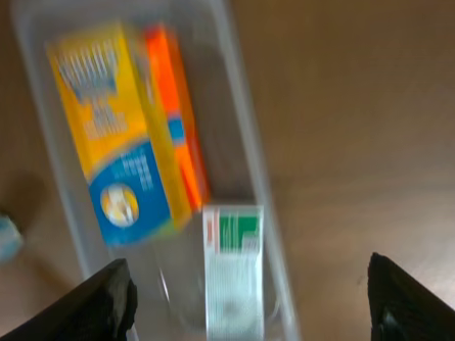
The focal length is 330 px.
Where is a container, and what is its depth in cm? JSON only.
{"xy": [62, 4], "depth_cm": 31.7}
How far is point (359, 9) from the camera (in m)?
0.283
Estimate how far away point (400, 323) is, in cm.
7.4
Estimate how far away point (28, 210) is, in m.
0.336
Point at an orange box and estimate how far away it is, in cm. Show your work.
Location: (168, 70)
Endpoints: (157, 28), (200, 208)
Span in pixels = √((200 - 157)² + (208 - 28)²) = 185 px
Physical span ≈ 15.0 cm
Depth = focal length × physical span / span in pixels = 330 × 15.0 / 185 = 26.8 cm
